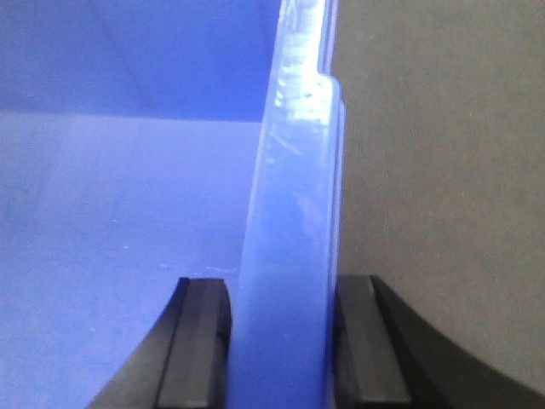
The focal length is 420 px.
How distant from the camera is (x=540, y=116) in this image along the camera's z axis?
51.3 cm

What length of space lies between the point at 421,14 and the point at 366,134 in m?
0.239

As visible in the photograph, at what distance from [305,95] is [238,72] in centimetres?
16.4

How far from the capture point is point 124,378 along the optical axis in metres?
0.074

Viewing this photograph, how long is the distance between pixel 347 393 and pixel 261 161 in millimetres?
57

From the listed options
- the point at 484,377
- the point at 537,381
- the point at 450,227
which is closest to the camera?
the point at 484,377

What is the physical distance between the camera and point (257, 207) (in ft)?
0.337

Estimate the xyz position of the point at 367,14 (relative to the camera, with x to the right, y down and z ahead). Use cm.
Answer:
(14.0, -25.8, 62.0)

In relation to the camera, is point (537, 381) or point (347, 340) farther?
point (537, 381)

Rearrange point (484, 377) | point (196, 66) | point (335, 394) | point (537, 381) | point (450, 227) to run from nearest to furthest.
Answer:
1. point (484, 377)
2. point (335, 394)
3. point (196, 66)
4. point (537, 381)
5. point (450, 227)

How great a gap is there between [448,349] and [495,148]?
0.486 metres

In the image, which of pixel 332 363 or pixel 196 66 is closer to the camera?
pixel 332 363

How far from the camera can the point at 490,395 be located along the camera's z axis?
0.062m

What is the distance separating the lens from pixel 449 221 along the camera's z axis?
45.7 centimetres

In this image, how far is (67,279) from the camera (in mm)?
285

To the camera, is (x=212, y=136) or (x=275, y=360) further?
(x=212, y=136)

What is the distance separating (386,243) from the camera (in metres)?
0.450

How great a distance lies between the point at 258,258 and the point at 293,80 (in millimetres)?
52

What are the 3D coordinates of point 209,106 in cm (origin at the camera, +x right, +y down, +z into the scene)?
(-4.7, -6.2, 31.1)

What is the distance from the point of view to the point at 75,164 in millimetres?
322

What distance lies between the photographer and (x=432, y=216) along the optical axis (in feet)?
1.515

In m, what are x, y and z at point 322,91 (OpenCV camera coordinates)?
(0.014, -0.028, 0.118)

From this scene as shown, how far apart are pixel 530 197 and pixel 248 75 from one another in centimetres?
36.1
